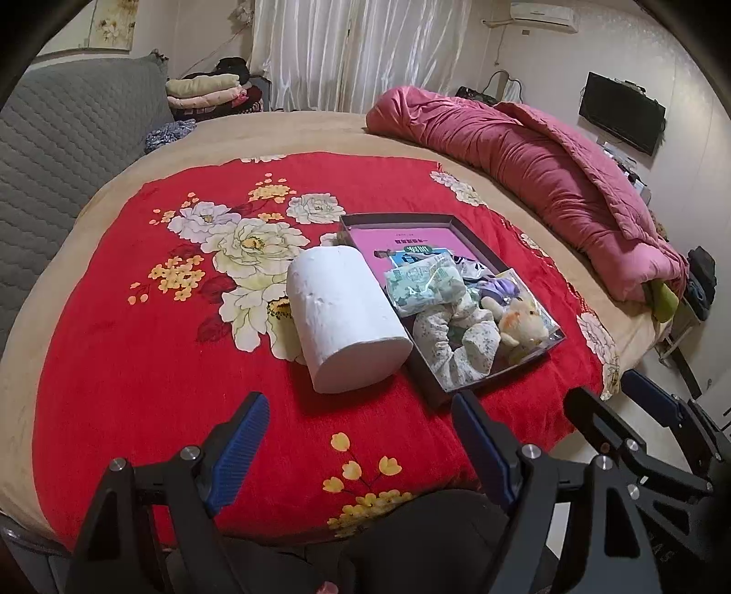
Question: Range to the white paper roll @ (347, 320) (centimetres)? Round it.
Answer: 22

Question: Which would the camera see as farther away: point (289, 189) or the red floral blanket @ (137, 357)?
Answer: point (289, 189)

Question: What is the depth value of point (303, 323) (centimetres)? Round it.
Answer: 25

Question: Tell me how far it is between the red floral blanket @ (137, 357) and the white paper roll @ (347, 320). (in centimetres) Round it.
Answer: 24

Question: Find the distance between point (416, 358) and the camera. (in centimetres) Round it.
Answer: 26

